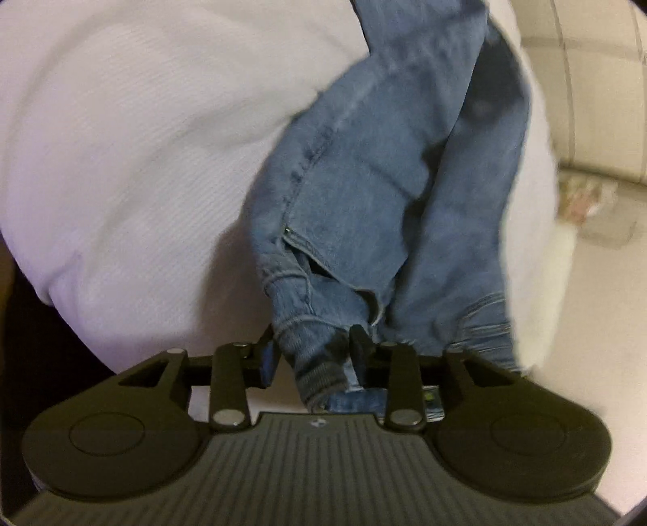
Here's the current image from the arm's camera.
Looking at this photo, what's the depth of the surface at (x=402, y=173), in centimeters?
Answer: approx. 21.6 cm
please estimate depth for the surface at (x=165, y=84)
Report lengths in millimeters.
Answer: approx. 106 mm
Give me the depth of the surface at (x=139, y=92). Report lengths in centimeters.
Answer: approx. 9.9 cm
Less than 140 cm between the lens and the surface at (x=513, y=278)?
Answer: yes
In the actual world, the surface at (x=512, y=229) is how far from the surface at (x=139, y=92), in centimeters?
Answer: approx. 57.4 cm
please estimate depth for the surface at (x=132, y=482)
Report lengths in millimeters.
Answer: approx. 35 mm
